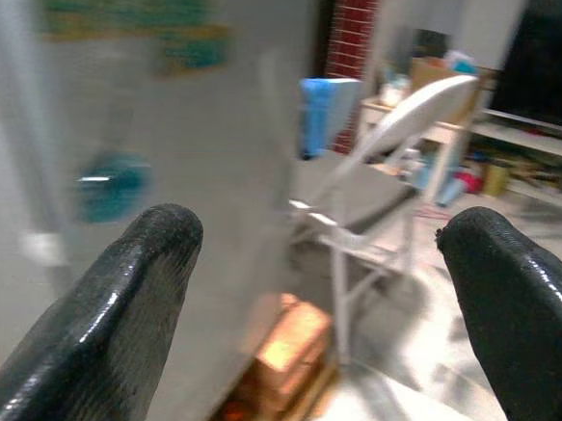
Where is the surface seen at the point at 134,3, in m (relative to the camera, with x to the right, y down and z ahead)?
(-0.123, -0.173, 0.329)

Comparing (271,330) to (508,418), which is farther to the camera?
(271,330)

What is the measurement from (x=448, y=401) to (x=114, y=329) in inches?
45.78

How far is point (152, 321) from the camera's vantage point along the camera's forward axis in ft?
0.244

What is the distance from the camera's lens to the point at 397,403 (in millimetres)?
1000

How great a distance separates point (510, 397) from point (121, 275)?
77 mm

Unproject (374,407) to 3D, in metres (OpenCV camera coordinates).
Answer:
(0.237, 0.498, 0.986)

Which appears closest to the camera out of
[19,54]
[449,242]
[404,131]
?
[449,242]

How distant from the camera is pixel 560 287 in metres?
0.066

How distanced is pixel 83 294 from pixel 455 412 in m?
1.156

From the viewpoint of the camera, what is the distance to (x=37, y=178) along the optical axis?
1.084 feet

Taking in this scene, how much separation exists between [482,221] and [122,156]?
33.7cm

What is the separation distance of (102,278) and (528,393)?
78 mm

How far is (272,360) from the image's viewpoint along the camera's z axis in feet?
2.876

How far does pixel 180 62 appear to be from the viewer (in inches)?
15.61

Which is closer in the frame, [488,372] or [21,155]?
[488,372]

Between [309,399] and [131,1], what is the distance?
89.9 centimetres

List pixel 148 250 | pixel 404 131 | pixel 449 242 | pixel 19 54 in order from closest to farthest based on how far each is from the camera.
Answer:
pixel 148 250 → pixel 449 242 → pixel 19 54 → pixel 404 131

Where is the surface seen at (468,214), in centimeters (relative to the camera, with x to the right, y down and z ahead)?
(4.6, 0.1, 9.5)

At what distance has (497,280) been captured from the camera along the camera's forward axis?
0.078 m

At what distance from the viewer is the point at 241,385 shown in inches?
37.72

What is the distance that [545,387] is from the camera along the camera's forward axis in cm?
6.6

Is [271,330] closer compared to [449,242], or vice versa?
[449,242]
